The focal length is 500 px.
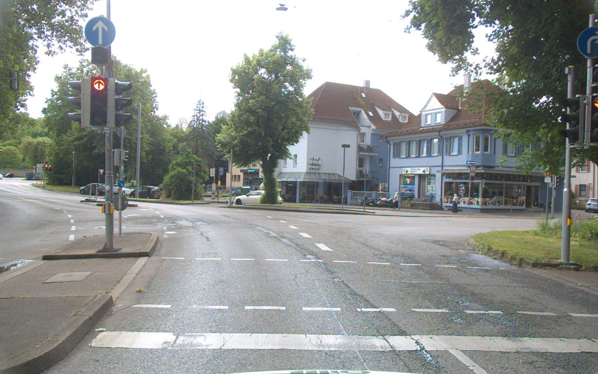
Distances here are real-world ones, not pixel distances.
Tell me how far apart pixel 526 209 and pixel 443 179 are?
766 centimetres

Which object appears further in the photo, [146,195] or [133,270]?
[146,195]

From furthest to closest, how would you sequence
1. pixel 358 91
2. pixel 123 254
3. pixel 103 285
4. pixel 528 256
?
1. pixel 358 91
2. pixel 528 256
3. pixel 123 254
4. pixel 103 285

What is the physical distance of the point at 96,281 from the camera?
24.8 feet

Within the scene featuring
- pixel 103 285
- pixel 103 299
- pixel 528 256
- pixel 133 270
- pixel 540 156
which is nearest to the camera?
pixel 103 299

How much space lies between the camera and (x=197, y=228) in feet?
56.9

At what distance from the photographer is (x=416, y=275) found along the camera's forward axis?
9.04 m

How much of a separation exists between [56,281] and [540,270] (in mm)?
8832

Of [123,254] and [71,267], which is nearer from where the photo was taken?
[71,267]

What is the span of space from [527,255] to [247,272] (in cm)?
648

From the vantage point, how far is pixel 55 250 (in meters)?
11.6

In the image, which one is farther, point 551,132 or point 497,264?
point 551,132

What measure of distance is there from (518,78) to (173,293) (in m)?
14.7

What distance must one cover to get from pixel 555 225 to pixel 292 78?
20092 mm

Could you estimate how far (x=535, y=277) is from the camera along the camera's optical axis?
9433 mm

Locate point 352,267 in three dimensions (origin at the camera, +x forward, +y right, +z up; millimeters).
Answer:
(9500, 911, -1498)

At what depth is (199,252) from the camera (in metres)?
11.2

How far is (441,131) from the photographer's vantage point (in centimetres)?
4767

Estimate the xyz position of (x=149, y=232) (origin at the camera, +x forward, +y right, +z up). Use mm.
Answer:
(15490, -4764, -1430)

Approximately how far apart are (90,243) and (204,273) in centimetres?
476

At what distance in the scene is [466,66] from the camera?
54.2 feet

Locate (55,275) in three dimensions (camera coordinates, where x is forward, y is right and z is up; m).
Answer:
(8.23, -4.07, -1.43)

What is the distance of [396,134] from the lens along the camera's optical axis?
5316 centimetres
